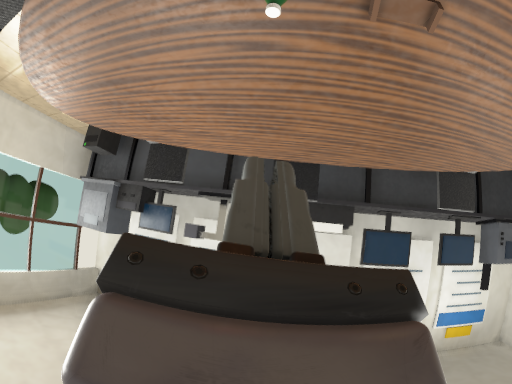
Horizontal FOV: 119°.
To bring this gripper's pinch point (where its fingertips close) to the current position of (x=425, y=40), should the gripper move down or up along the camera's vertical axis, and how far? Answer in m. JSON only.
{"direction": "up", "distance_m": 0.427}

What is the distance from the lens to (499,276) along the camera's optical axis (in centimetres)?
291.4

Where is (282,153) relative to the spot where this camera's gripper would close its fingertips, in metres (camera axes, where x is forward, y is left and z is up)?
(1.545, -0.179, 0.260)

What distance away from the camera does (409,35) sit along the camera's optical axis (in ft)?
1.65

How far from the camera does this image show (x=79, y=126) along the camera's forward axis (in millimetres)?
3461

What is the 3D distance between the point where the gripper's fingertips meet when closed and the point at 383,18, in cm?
64.5

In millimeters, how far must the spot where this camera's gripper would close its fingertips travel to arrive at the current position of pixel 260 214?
56

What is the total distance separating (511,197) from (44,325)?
23.127 feet

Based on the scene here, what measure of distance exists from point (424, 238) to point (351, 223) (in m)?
1.98

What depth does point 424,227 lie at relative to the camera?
137.23 inches

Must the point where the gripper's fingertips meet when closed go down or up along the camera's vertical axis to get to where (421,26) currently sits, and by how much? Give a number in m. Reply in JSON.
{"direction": "up", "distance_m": 0.439}

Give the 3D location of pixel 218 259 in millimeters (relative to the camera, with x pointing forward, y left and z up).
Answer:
(64, 10, -18)

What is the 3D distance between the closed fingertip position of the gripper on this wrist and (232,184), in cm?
288.4

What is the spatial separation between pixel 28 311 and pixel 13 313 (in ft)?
1.00

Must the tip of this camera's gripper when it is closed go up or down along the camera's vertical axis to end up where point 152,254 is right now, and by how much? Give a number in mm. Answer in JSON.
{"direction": "down", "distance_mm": 25}

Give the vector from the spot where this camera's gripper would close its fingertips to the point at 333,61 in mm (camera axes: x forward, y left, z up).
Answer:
(553, -249, 421)

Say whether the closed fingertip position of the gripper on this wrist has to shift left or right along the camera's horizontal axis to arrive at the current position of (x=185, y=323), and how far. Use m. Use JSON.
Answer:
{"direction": "left", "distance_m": 0.021}

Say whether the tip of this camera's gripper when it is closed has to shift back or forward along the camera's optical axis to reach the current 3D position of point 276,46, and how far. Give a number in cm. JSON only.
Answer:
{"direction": "forward", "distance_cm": 53.0}

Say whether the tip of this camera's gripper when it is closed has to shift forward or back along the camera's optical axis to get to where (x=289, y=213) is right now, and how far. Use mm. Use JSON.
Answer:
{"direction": "back", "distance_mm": 50}

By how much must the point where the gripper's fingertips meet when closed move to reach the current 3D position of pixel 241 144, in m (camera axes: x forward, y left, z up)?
(1.473, 0.103, 0.309)
